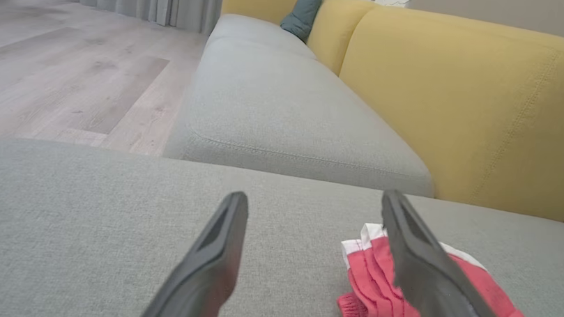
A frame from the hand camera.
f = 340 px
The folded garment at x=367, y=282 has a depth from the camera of 9.3 inches.
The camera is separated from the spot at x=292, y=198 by 16.2 inches.
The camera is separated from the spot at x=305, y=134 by 26.8 inches.
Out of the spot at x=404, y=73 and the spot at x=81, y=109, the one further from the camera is the spot at x=81, y=109.
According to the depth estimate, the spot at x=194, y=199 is 14.2 inches from the camera.
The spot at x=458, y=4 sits 53.0 inches from the camera.
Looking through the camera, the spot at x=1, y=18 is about 86.3 inches away.
